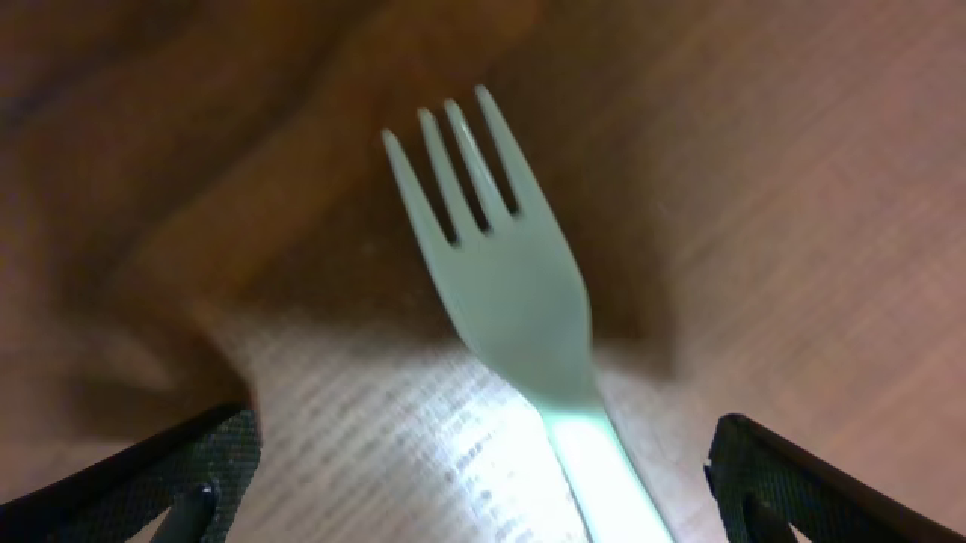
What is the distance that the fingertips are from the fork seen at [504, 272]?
3.5 cm.

